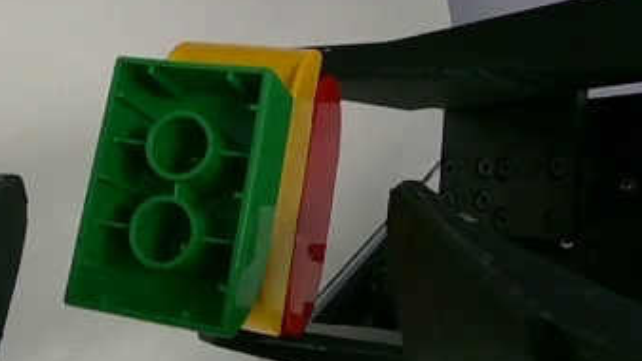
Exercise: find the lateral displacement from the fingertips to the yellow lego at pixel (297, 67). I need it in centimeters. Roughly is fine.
Right by 2 centimeters
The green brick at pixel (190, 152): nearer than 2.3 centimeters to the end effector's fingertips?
Yes
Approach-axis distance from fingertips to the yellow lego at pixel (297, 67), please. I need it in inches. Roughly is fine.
Approx. 1 inch
